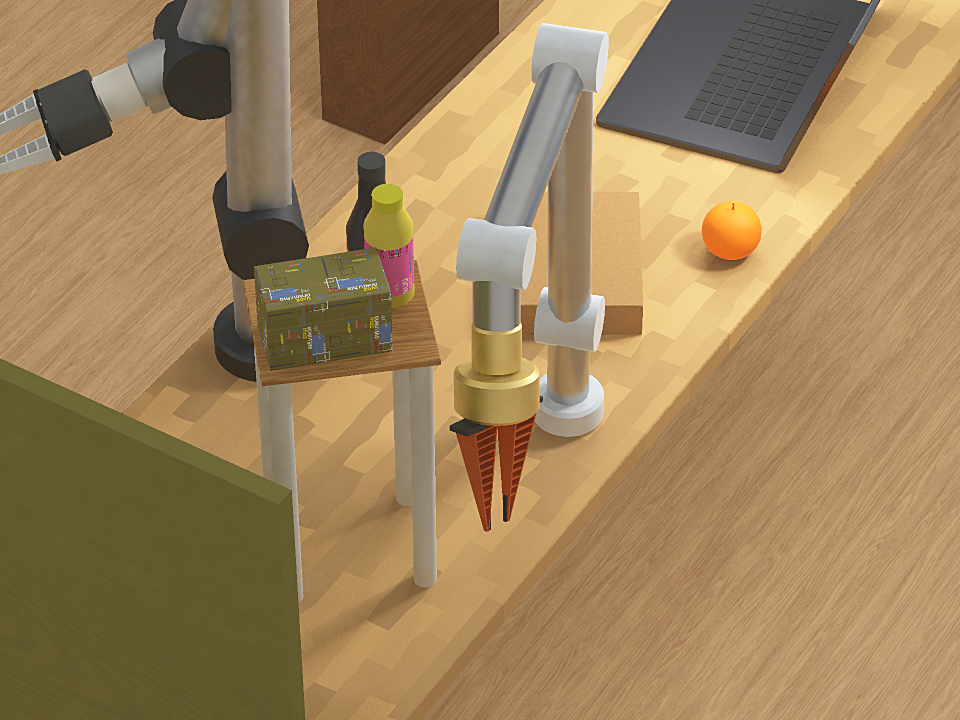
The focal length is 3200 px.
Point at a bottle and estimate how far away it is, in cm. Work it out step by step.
Location: (392, 241)
Opposite edges: (389, 184), (389, 284)
Apparent size = 284 - 184 = 100 px
Physical size ~ 10.2 cm
Depth = focal length * physical size / apparent size = 3200 * 10.2 / 100 = 326.4 cm
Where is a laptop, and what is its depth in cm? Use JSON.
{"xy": [736, 76], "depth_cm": 388.6}
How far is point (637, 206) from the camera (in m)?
3.66
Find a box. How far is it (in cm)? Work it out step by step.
Location: (323, 308)
Opposite edges: (257, 319), (390, 298)
Apparent size = sqrt((390 - 257)**2 + (319 - 298)**2) = 135 px
Physical size ~ 12.8 cm
Depth = focal length * physical size / apparent size = 3200 * 12.8 / 135 = 303.4 cm
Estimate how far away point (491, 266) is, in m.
2.99
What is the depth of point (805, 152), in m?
3.80
